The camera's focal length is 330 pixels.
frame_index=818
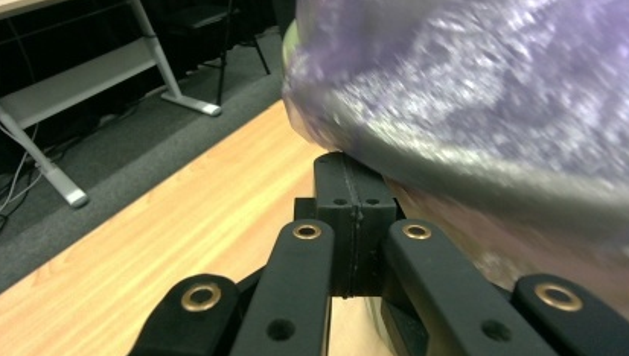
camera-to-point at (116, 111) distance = 1.904 m
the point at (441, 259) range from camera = 0.065 m
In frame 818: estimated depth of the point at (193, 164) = 0.416 m
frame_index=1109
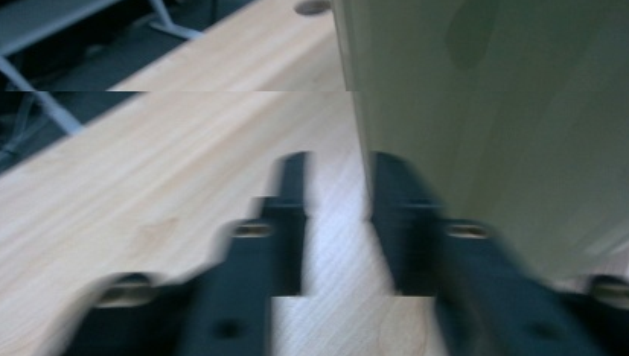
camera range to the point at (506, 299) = 0.053 m
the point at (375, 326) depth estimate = 0.175 m
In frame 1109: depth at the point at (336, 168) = 0.257 m
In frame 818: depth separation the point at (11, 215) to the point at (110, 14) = 0.274 m
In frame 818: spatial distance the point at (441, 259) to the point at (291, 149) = 0.356 m
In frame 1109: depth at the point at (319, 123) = 0.294 m
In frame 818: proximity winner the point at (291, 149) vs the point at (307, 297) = The point at (307, 297)
